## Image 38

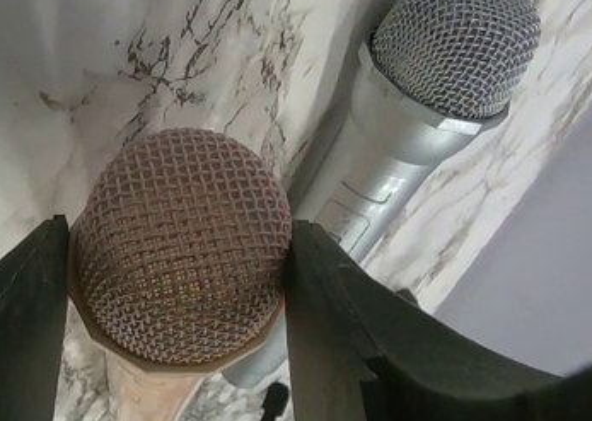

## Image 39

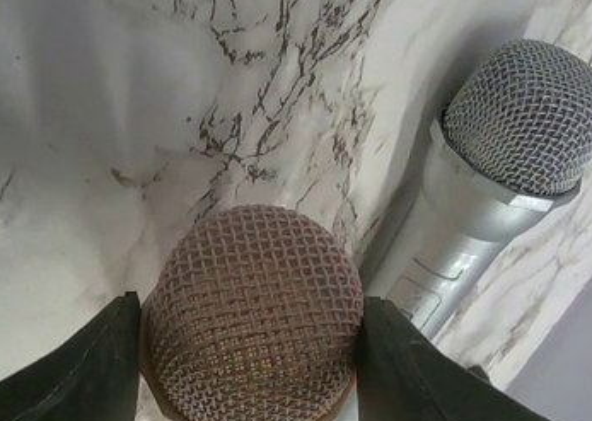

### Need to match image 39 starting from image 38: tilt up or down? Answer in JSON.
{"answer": "up"}

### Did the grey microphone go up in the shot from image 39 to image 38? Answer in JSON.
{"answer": "yes"}

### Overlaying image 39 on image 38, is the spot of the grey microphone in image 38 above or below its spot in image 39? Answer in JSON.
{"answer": "above"}

